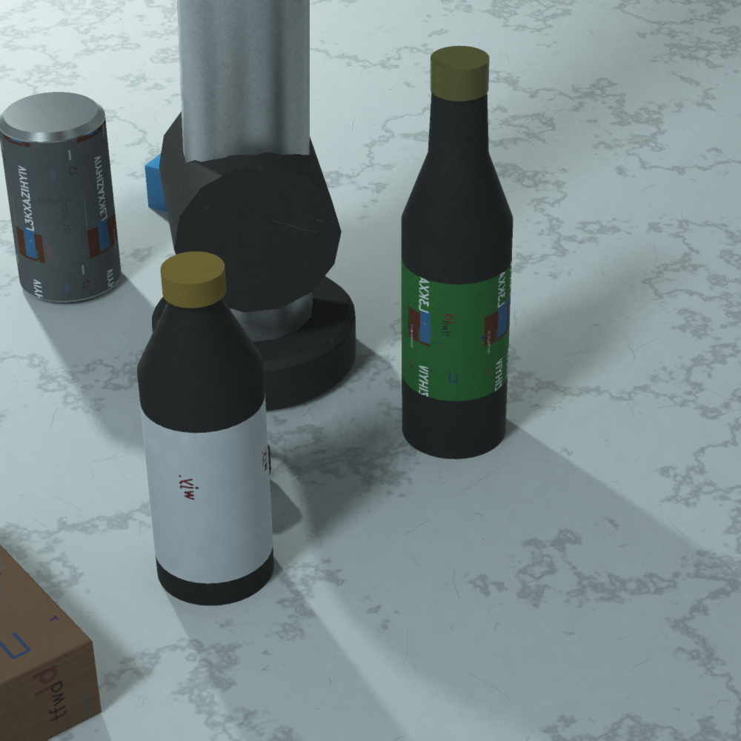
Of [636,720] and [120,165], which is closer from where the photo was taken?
[636,720]

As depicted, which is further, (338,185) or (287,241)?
(338,185)

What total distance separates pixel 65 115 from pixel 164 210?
162 mm

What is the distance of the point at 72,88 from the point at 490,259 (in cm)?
59.0

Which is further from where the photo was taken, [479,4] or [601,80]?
[479,4]

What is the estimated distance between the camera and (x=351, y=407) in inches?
42.06

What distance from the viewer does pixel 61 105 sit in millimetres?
1132

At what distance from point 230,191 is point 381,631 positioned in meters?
0.257

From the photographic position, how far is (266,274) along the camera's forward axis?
1024mm

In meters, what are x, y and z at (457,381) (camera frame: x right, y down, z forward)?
(0.048, 0.006, 0.996)

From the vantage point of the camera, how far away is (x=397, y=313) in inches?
45.45

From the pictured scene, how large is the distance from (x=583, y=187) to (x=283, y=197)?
0.356 m

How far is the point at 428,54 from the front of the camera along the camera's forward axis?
148.6 centimetres

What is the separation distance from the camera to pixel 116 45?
4.950ft

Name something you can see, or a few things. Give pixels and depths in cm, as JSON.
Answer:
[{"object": "bottle", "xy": [205, 441], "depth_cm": 86.6}]

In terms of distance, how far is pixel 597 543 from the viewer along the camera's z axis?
96.2cm

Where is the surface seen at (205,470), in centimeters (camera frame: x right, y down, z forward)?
(-7.9, 4.8, 87.6)

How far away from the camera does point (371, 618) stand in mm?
915
